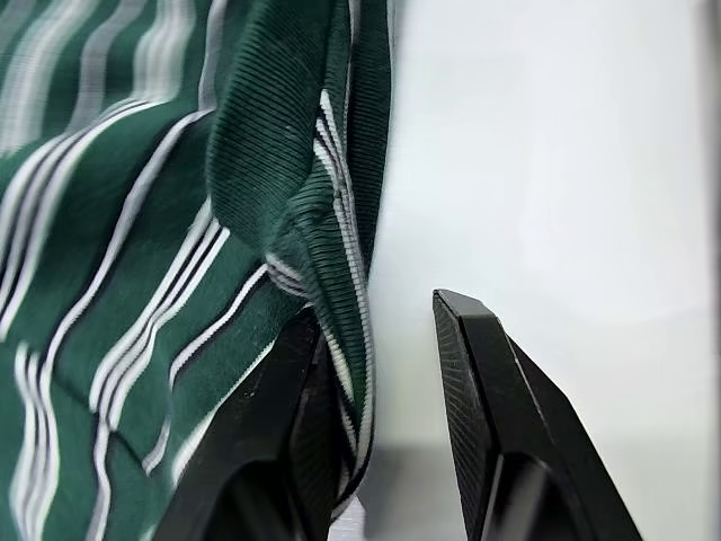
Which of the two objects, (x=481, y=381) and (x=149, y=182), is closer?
(x=481, y=381)

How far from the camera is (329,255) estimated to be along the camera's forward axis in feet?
0.241

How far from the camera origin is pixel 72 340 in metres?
0.105

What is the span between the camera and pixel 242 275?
93mm

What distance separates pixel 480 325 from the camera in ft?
0.232

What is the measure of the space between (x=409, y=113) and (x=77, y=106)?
10.5 centimetres

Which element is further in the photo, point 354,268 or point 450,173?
point 450,173

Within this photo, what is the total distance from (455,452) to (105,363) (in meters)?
0.104

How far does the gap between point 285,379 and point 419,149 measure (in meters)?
0.080

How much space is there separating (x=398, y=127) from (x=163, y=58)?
0.255 feet

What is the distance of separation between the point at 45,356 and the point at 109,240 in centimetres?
4.5

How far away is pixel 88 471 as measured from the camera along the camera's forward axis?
0.360 ft

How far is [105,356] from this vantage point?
0.343 ft

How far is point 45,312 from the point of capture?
0.344 feet

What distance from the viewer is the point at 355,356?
7.4 centimetres

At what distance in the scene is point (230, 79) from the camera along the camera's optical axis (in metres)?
0.078

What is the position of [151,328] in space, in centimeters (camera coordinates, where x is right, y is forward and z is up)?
(-6.4, 10.2, -1.1)

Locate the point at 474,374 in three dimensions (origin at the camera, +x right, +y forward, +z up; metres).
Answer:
(0.020, 0.063, -0.016)

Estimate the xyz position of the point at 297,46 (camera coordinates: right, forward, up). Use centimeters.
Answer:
(-1.6, 8.1, 5.8)

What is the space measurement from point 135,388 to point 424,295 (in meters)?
0.092

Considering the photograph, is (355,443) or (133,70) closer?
(355,443)
